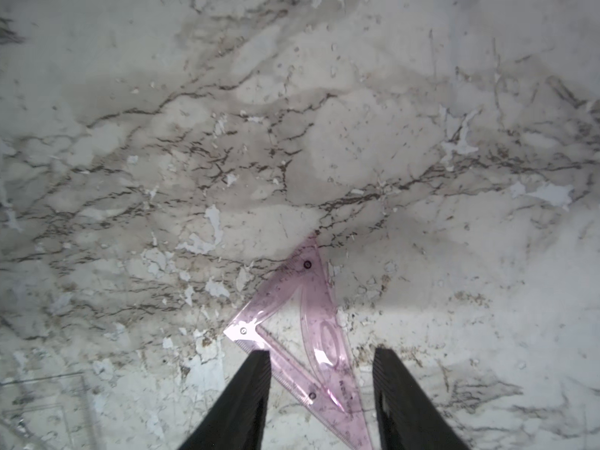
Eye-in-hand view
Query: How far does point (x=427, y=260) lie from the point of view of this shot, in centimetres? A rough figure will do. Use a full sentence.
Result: Point (x=427, y=260) has a depth from the camera of 13 cm.
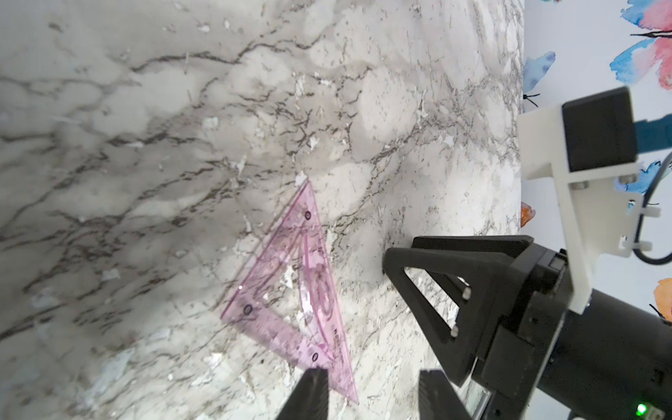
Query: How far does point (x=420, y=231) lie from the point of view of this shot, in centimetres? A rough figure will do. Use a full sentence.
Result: Point (x=420, y=231) has a depth from the camera of 25 cm.
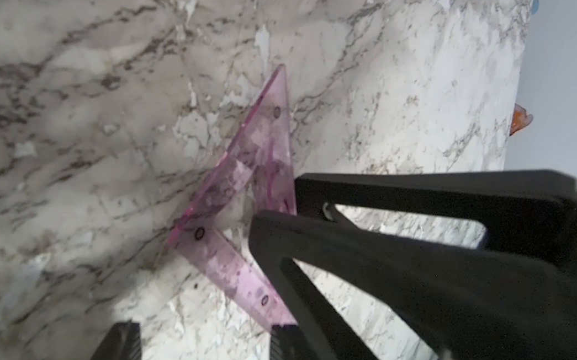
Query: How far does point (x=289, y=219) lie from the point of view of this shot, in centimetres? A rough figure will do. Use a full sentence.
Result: Point (x=289, y=219) has a depth from the camera of 13 cm.
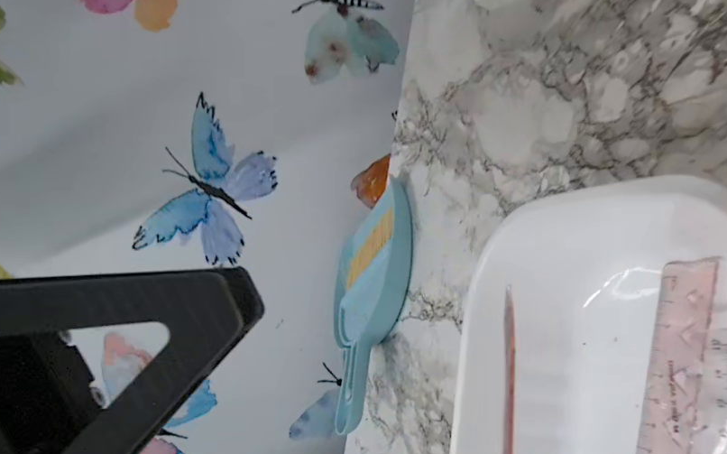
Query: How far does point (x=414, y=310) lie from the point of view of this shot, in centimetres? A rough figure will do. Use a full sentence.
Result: Point (x=414, y=310) has a depth from the camera of 48 cm.
